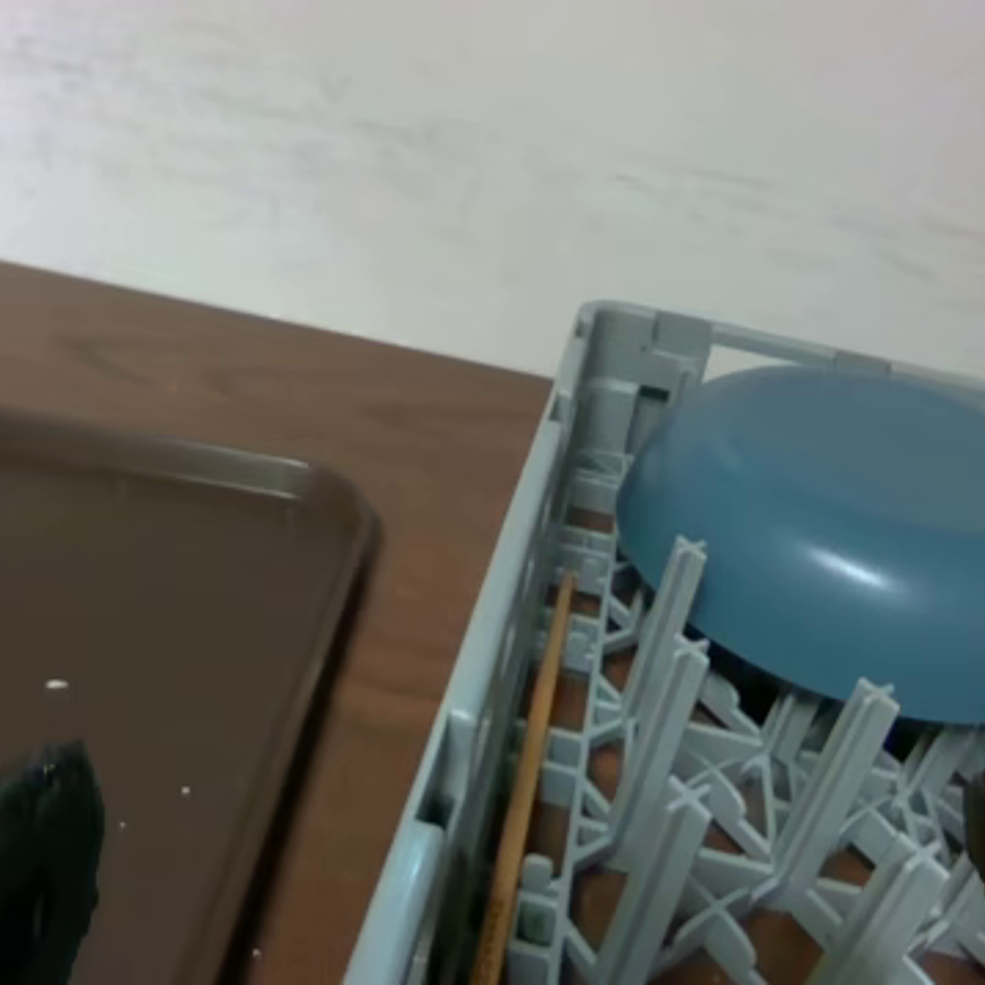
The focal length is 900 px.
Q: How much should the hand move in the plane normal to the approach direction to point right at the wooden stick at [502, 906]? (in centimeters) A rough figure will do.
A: 1 left, 14 down
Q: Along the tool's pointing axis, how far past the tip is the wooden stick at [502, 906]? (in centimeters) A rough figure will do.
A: 10
